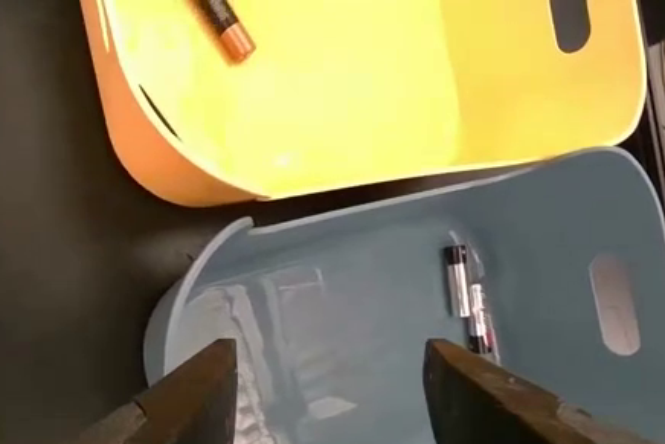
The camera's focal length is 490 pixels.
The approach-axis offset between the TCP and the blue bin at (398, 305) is 19 cm.
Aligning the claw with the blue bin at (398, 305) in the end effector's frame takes 7 cm right and 7 cm down.
